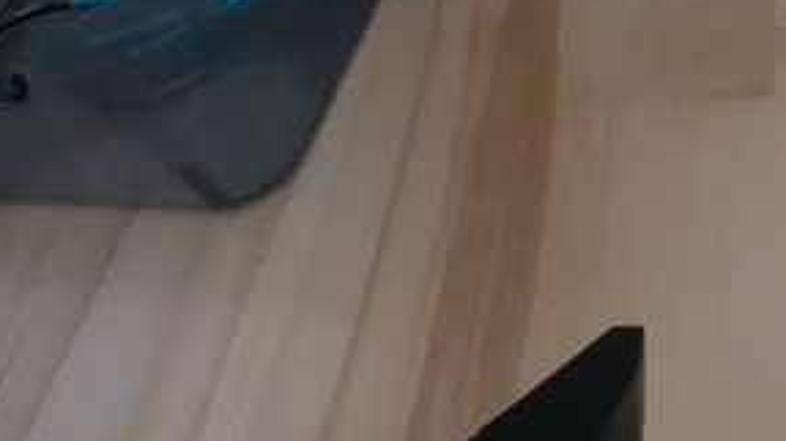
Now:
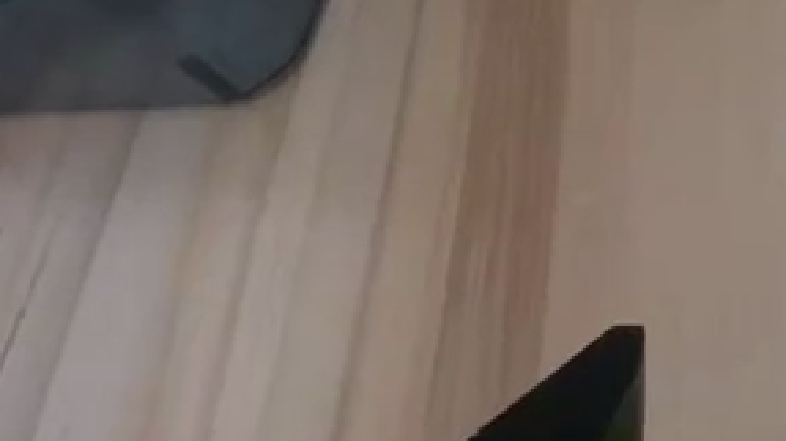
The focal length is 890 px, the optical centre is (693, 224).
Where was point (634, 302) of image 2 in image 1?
hidden
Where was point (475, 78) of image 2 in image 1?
[459, 205]
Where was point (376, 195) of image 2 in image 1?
[353, 313]
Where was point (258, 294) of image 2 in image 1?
[228, 403]
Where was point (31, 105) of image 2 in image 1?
[23, 195]
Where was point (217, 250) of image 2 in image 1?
[192, 355]
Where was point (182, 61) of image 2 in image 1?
[178, 170]
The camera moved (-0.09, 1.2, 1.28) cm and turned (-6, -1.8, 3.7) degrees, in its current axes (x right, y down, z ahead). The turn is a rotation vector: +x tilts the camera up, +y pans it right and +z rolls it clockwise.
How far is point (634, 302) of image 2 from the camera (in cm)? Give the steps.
Same point in image 1: hidden, so can't triangulate
Depth by eye: about 20.6 cm
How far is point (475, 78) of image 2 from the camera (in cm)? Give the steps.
Same point in image 1: (459, 205)
Lens distortion: small
Without the rotation = (459, 205) rotated by (6, 1.8, -3.7) degrees = (483, 126)
Disparity in y = 126 - 78 = 48 px
Pixels from centre = 126 - 224 = -98 px
Depth = (focal length * move down - pixels from centre * move ahead) / disparity = (890 * 1.2 - (-98) * 1.28) / 48 = (1068 - (-125.44)) / 48 = 1193.44 / 48 = 24.9 cm
